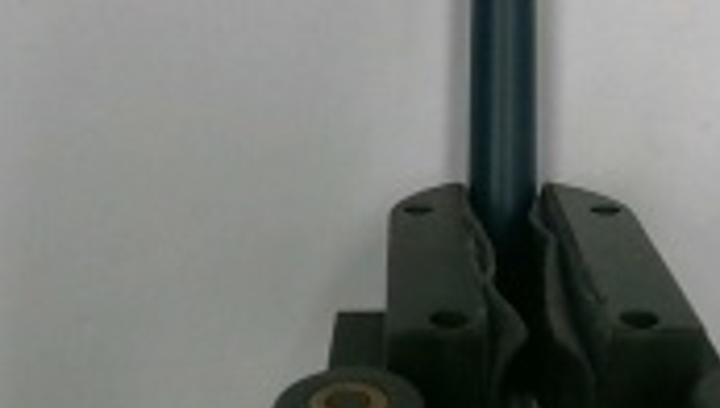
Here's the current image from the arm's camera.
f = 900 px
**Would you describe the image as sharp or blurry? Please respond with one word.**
Blurry

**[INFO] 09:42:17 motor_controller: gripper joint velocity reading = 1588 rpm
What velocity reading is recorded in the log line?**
1588 rpm

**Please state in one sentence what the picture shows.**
The picture shows a dark, smooth, rod-like object extending from between the two black jaws of a gripper, against a plain light grey surface.

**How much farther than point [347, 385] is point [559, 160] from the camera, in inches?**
1.0

